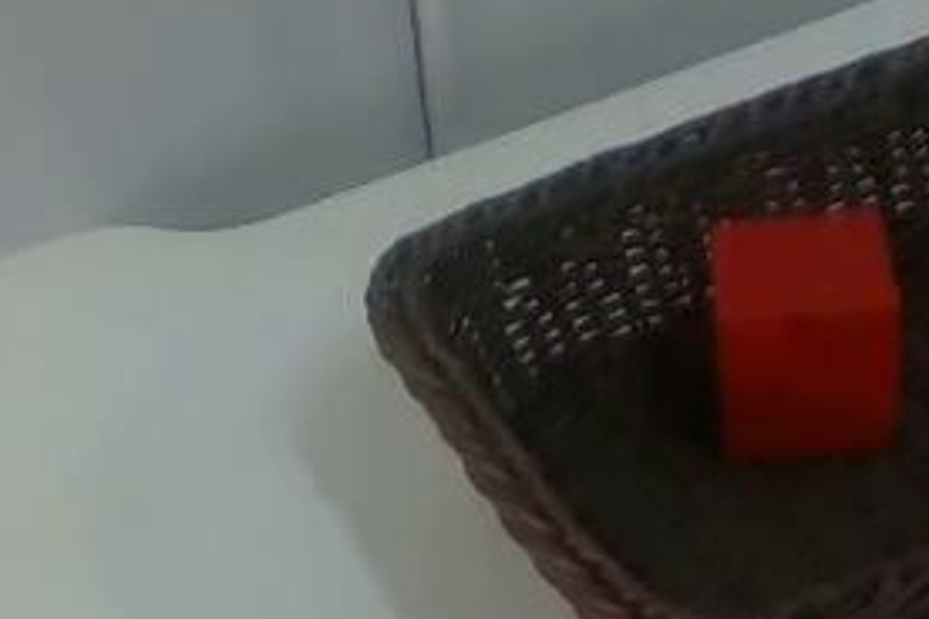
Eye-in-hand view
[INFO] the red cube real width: 4.9 centimeters
